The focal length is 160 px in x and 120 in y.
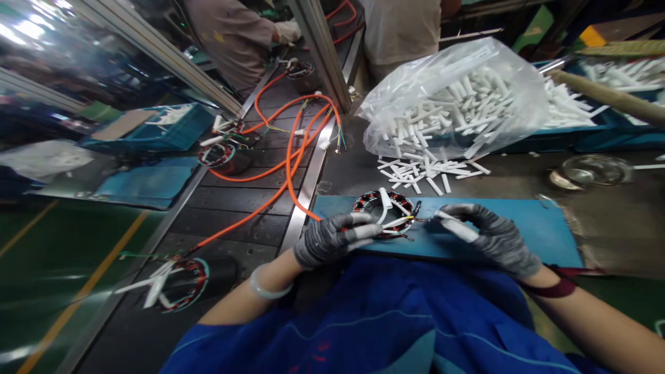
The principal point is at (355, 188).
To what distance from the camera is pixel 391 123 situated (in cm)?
31.2

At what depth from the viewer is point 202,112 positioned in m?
0.72

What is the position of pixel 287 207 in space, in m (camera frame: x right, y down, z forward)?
(-0.190, 0.072, 0.454)

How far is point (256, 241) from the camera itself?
1.400 ft

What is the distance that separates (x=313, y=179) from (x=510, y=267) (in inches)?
17.62

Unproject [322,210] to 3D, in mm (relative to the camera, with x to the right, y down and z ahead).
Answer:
(-84, 78, 417)

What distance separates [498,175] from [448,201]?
149 millimetres

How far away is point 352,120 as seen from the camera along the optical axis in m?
0.56

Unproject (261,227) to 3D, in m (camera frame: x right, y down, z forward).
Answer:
(-0.259, 0.146, 0.445)

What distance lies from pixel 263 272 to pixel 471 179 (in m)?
0.49

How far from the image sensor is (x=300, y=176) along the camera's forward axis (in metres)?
0.50

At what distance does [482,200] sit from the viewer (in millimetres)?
358

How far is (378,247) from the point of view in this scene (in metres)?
0.36

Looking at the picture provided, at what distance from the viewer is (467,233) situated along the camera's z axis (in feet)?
0.68

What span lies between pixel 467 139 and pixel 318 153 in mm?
396

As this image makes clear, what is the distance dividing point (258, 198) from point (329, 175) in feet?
0.79

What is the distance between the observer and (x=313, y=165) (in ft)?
1.65
